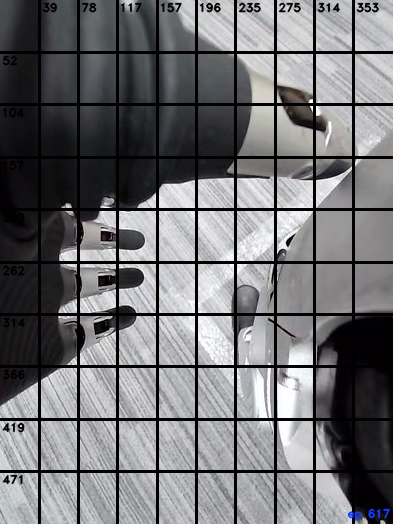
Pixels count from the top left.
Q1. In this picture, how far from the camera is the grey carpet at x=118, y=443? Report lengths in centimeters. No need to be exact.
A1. approximately 54 cm

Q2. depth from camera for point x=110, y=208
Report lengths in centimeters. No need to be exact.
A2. approximately 63 cm

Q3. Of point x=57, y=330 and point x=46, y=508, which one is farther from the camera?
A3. point x=46, y=508

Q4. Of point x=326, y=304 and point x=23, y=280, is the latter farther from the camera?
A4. no

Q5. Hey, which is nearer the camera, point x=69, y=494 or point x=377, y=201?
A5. point x=377, y=201

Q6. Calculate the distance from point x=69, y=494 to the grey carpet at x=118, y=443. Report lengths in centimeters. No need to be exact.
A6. approximately 14 cm

